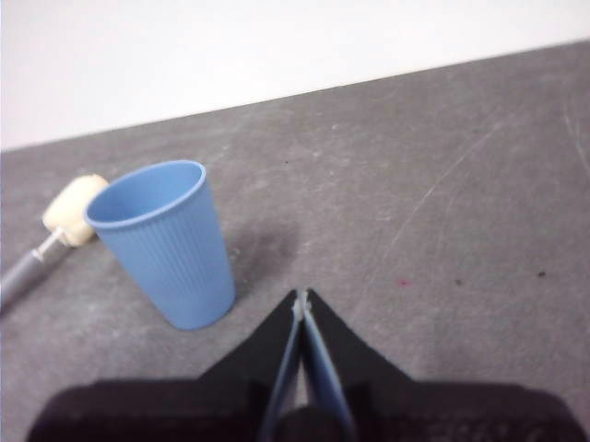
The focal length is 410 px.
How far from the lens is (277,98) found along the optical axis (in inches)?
29.90

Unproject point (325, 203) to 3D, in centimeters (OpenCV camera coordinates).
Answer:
(2.4, -1.6, 41.6)

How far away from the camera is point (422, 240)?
33.4 cm

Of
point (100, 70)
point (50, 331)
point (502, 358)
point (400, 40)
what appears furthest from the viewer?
point (100, 70)

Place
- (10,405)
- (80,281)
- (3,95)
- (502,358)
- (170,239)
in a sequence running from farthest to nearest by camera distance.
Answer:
1. (3,95)
2. (80,281)
3. (10,405)
4. (170,239)
5. (502,358)

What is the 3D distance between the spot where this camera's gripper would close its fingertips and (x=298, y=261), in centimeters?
21.6

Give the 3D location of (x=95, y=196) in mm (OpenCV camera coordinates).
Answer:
(-142, -16, 286)

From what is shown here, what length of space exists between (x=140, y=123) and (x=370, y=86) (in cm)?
46.2

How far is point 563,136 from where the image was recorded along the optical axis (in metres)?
0.413

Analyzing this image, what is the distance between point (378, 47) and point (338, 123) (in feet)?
0.668

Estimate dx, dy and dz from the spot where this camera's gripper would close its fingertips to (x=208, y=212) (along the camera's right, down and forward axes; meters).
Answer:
(-0.063, -0.031, 0.147)

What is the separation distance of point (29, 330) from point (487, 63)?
68.5 cm

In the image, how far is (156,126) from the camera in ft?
2.610

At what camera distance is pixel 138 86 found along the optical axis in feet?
2.596

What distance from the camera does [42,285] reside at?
1.355 ft

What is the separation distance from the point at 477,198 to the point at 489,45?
17.08 inches

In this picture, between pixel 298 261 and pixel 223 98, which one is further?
pixel 223 98

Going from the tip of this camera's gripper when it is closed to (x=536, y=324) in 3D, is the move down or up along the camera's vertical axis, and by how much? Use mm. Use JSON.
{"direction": "down", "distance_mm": 36}

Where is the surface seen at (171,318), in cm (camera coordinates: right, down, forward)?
(-9.7, 7.3, 30.9)

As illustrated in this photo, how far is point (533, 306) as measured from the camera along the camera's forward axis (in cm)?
25.8

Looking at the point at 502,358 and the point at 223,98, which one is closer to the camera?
the point at 502,358

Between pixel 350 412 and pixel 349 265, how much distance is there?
10.31 inches

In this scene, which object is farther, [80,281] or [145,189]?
[80,281]

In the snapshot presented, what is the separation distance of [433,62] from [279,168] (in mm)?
371

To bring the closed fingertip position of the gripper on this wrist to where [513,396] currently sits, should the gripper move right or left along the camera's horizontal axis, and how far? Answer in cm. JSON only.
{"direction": "right", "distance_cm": 2.9}

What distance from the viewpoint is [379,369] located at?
83 mm

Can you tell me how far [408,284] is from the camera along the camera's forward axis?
299 mm
